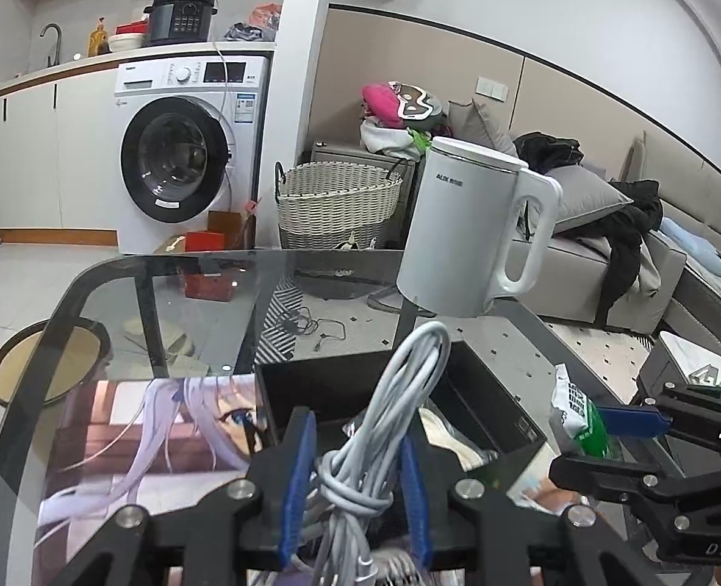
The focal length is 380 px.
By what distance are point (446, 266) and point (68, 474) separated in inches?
18.67

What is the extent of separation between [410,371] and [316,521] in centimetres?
5.6

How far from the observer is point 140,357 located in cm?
34.3

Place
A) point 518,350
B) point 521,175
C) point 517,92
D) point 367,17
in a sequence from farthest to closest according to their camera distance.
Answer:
1. point 517,92
2. point 367,17
3. point 518,350
4. point 521,175

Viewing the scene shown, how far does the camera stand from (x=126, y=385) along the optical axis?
0.29 meters

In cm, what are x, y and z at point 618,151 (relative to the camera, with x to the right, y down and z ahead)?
(158.8, -90.9, 179.6)

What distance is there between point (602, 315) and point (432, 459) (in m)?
1.69

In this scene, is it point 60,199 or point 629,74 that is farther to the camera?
point 629,74

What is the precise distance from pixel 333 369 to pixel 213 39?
154.1cm

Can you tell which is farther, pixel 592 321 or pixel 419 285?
pixel 592 321

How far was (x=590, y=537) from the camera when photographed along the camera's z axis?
54mm

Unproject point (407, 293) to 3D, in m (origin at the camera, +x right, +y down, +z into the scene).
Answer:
(0.066, 0.000, 0.528)

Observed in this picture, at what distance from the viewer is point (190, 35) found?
1.10m

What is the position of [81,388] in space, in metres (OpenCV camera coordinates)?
(-0.263, 0.084, 0.272)

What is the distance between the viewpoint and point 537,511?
71 mm

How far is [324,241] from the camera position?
3.981 ft

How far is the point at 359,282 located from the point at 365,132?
1.18 m

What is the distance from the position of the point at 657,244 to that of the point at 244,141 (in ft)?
6.20

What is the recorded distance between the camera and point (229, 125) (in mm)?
1198

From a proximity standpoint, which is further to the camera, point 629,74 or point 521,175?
point 629,74

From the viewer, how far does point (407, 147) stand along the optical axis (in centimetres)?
148.3

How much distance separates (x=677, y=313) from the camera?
56.10 inches

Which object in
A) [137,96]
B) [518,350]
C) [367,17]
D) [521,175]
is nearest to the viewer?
[521,175]
